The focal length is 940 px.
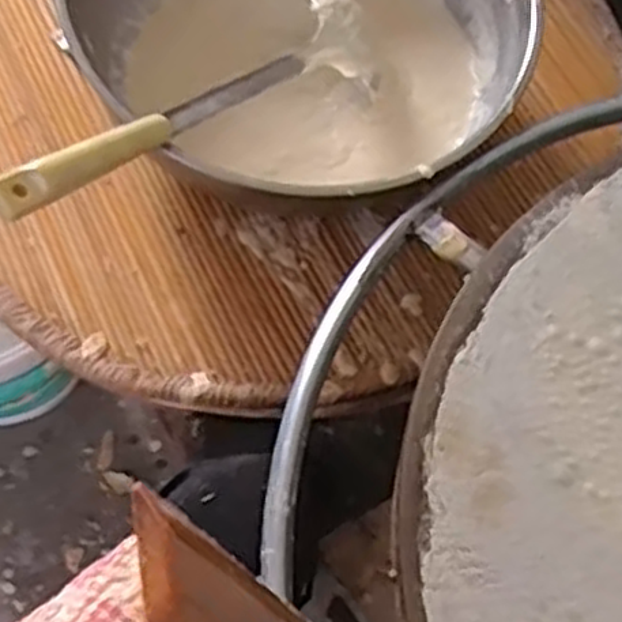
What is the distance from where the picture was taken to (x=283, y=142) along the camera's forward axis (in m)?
0.732

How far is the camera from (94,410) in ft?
3.674

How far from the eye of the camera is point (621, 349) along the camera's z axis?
0.552 m

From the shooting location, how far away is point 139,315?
0.705 metres

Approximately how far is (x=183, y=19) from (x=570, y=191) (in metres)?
0.370

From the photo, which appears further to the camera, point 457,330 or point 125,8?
point 125,8

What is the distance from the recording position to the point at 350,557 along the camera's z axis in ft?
2.347

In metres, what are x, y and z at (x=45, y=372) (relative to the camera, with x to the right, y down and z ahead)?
(-0.299, 0.069, 1.052)

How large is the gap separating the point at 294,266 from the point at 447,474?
266 mm

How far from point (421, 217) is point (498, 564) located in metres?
0.249

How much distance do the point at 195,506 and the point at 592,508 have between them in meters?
0.247

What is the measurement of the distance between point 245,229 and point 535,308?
0.882 feet

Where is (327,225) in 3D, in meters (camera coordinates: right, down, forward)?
(0.013, -0.068, 0.750)

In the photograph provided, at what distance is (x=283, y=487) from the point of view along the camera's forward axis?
0.547 metres

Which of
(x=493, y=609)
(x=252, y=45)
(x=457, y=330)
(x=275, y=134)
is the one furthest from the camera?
(x=252, y=45)

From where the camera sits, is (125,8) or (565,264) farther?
(125,8)

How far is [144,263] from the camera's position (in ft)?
2.387

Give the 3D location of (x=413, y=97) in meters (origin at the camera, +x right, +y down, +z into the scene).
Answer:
(0.082, -0.172, 0.766)

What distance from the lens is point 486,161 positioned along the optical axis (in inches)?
26.23

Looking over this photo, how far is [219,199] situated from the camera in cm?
74.6

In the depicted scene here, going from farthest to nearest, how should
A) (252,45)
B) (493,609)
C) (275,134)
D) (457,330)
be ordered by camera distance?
1. (252,45)
2. (275,134)
3. (457,330)
4. (493,609)

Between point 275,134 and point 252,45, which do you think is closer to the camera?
point 275,134

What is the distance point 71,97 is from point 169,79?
0.280 ft
